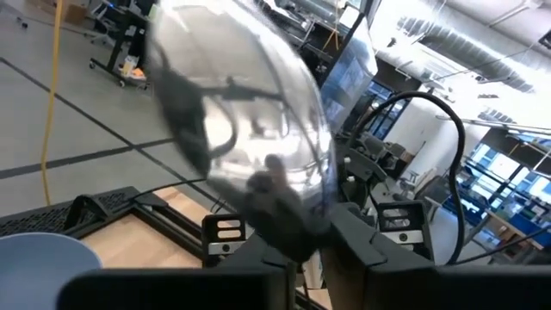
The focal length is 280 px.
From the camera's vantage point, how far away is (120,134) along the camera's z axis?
265.7 centimetres

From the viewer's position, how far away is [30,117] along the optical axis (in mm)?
2153

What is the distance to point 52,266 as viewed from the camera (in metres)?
0.392

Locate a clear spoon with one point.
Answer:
[250,146]

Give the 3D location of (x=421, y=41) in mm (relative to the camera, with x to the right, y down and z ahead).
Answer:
(2068, -1673, 3984)

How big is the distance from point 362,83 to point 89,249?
1.196 metres

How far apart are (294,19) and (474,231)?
179.68 inches

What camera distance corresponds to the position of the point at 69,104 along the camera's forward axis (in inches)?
103.87

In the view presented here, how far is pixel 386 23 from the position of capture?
405.7 centimetres

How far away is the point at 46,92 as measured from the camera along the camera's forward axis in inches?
102.85

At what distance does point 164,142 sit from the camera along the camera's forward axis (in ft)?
9.923

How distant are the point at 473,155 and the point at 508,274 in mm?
5533

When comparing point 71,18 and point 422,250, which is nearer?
point 422,250

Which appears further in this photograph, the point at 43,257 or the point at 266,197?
the point at 43,257

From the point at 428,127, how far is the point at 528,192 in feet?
5.559

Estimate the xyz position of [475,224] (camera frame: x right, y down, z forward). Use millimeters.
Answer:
(3125, 1047, 4364)

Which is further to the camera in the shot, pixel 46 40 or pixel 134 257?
pixel 46 40

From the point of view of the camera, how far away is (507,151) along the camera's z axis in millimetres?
4353
